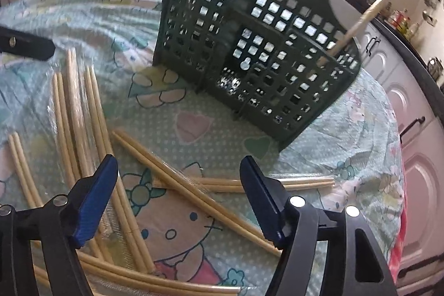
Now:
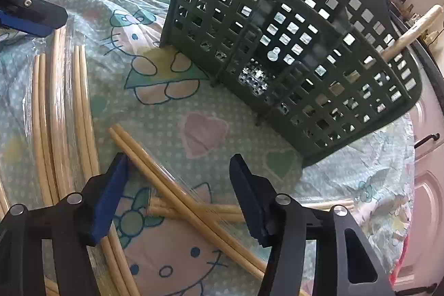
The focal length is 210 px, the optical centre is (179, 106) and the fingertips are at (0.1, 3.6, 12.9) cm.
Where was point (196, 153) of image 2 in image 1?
[187, 141]
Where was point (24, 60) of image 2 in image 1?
[43, 78]
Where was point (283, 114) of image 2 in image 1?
[254, 107]
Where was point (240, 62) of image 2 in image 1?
[215, 70]
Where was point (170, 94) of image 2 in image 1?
[163, 100]
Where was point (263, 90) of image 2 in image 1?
[235, 90]
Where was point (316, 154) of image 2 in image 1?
[288, 138]
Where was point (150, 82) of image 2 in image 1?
[148, 92]
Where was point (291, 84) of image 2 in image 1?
[255, 81]
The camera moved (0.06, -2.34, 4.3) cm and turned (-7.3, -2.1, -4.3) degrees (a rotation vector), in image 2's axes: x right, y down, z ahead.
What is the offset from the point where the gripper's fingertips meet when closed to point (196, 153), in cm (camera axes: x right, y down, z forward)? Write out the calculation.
Same point in image 1: (187, 141)
Lens distortion: small
Corrected for the turn = (187, 141) rotated by (7.3, 2.1, 4.3) degrees = (193, 115)
Parallax in y = 115 − 153 = -38 px
Pixels from centre = 115 − 106 = 9 px
Depth = (focal length × move down − pixels from centre × move ahead) ÷ parallax = (210 × (-2.34) − 9 × 4.3) ÷ (-38) = (-491.4 − 38.7) ÷ (-38) = -530.1 ÷ (-38) = 14.0 cm
Right of the camera = (x − centre x) × depth ÷ focal length = (196 − 179) × 14.0 ÷ 210 = 1.1 cm
Down from the camera = (y − centre y) × depth ÷ focal length = (153 − 106) × 14.0 ÷ 210 = 3.1 cm
From the fingertips = (right, down, depth) − fingertips = (1.1, 3.1, 14.0) − (0.1, 3.6, 12.9) = (1.0, -0.5, 1.1) cm
Would closing now pinch that exact spot? maybe
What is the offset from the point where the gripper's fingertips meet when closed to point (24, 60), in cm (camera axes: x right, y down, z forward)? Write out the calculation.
Same point in image 1: (43, 78)
Lens distortion: too large to triangulate
Depth by eye ≈ 13.8 cm
Right of the camera ≈ -13.1 cm
Down from the camera ≈ -3.9 cm
From the fingertips = (right, down, depth) − fingertips = (-13.1, -3.9, 13.8) − (0.1, 3.6, 12.9) = (-13.2, -7.5, 0.9) cm
Would closing now pinch that exact spot? no
